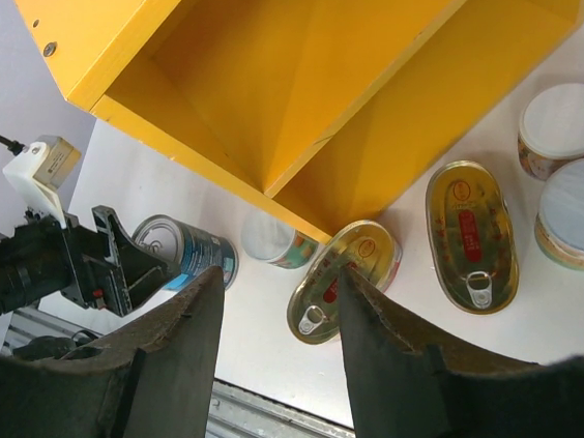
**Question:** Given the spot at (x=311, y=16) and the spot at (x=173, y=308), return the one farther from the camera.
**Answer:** The spot at (x=311, y=16)

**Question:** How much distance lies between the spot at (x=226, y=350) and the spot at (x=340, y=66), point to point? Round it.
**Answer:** About 36 centimeters

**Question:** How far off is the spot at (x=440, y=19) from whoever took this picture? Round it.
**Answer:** About 29 centimeters

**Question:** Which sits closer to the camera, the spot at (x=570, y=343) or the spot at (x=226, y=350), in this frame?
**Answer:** The spot at (x=570, y=343)

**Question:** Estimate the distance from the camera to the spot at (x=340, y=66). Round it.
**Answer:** About 31 centimeters

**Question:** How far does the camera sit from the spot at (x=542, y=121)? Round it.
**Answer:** About 34 centimeters

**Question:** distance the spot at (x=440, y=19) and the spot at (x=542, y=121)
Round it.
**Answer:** About 13 centimeters

